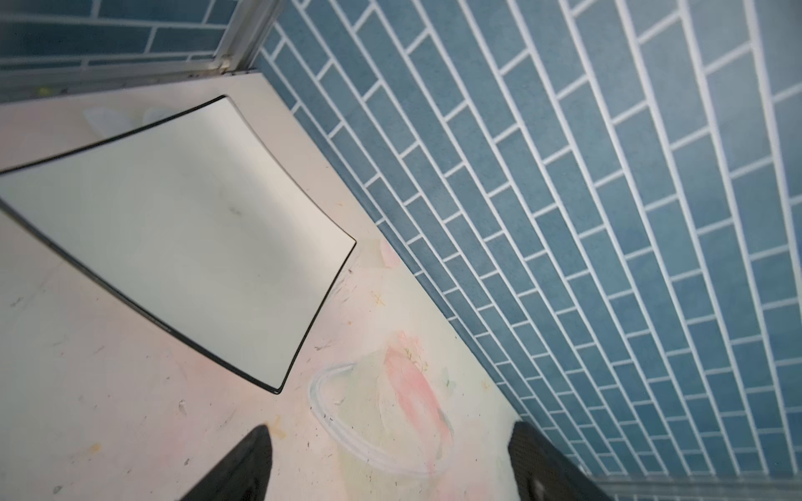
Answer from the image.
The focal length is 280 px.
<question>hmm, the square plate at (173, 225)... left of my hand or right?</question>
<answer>Left</answer>
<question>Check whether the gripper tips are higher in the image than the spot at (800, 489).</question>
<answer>Yes</answer>
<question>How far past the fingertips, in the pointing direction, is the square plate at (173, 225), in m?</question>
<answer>0.181 metres</answer>
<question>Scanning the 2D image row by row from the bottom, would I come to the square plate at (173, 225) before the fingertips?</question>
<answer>No</answer>
